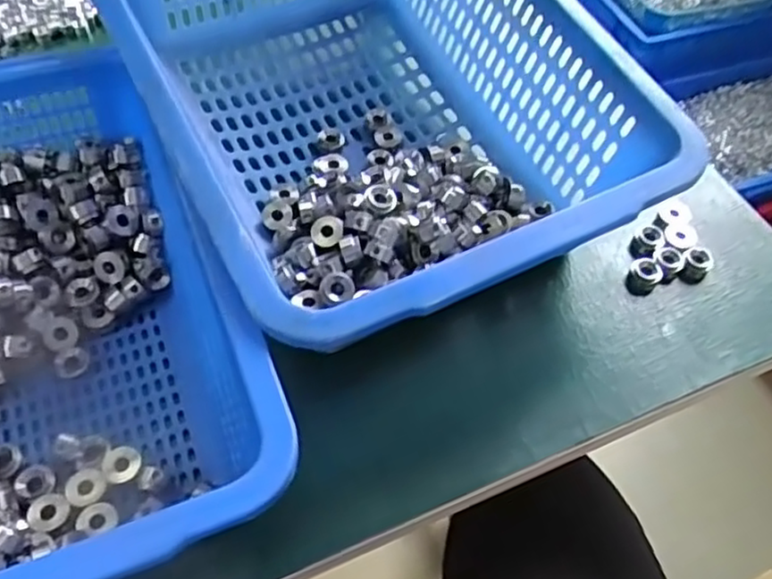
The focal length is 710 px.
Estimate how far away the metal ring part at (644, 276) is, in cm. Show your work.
Opposite edges: (644, 257), (644, 296)
True size ≈ 2.5 cm
Size in pixels = 296 - 257 = 39 px
Depth = focal length * true size / size in pixels = 710 * 2.5 / 39 = 45.5 cm
